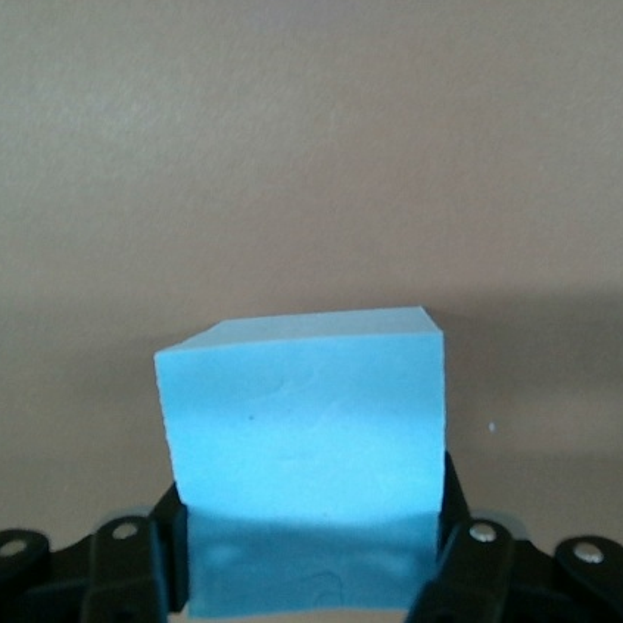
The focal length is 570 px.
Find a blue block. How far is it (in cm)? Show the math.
Location: (307, 420)
Edge pixels: (175, 471), (442, 455)
Size in pixels = sqrt((442 - 175)^2 + (471 - 455)^2) = 267 px
Actual size ≈ 5.8 cm
Distance = focal length * actual size / size in pixels = 570 * 5.8 / 267 = 12.4 cm
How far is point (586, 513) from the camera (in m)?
0.181
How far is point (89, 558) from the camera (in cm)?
10.7
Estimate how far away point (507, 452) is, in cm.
17.9
